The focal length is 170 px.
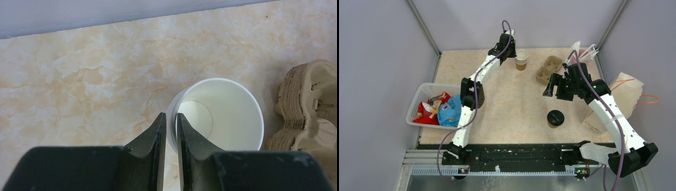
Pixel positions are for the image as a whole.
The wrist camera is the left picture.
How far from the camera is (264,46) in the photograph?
330mm

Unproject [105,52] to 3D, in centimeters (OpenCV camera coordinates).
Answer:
(-10.4, -6.8, 27.1)

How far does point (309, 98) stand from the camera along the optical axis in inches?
11.46

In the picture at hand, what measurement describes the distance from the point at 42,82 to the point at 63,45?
0.063 metres

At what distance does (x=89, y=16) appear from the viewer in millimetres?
267

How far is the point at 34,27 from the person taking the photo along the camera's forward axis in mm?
254

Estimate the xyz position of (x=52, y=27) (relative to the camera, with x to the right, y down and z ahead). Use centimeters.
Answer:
(-18.2, -10.4, 26.0)

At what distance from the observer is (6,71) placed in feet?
0.792

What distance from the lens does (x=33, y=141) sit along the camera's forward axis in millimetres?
237

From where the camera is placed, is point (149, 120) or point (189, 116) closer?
point (189, 116)

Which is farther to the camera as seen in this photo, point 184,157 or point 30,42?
point 30,42

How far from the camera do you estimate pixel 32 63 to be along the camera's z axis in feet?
0.818

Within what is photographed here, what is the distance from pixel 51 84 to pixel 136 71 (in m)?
0.125

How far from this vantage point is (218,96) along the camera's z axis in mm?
189

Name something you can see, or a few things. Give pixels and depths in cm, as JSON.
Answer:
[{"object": "brown moulded-pulp carrier", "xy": [298, 91], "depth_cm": 24.7}, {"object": "white paper cup", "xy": [230, 111], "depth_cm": 18.8}]

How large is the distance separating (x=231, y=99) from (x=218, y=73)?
0.440ft

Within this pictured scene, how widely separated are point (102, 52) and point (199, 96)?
172 millimetres

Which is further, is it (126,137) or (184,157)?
(126,137)
